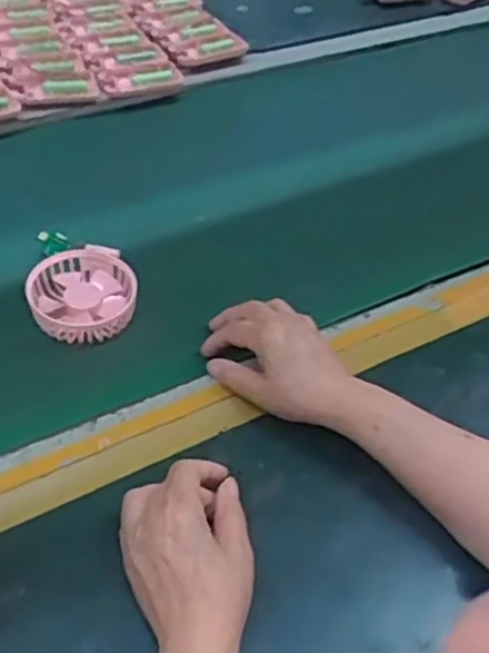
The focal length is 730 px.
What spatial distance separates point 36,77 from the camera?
0.86 metres

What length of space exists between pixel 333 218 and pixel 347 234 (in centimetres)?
2.4

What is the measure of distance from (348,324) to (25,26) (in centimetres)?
60.9

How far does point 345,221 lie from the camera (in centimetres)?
80.7

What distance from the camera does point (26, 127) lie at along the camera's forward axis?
0.82m

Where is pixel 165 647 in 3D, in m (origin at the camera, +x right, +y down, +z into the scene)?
(-0.046, 0.187, 0.410)

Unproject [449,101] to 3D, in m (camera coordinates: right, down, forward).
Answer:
(0.288, -0.312, 1.059)

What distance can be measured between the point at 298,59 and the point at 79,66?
0.28 m

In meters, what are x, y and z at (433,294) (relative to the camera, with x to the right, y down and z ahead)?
(0.176, -0.029, 0.684)

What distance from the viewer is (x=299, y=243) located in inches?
31.52

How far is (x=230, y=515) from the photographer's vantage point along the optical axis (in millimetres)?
479

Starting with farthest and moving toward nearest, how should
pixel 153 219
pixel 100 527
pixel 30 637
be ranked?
pixel 153 219, pixel 100 527, pixel 30 637

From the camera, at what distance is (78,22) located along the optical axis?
978mm

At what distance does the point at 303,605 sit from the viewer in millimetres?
481

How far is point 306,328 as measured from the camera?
59.6cm

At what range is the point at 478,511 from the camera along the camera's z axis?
51.0 centimetres

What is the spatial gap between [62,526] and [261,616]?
15.2cm

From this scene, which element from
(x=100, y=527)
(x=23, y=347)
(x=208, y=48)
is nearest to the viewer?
(x=100, y=527)

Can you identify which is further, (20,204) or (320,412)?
(20,204)

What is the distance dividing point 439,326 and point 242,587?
329 mm

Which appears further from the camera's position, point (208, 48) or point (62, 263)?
point (208, 48)

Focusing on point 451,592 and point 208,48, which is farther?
point 208,48

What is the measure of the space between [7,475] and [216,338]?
0.20m
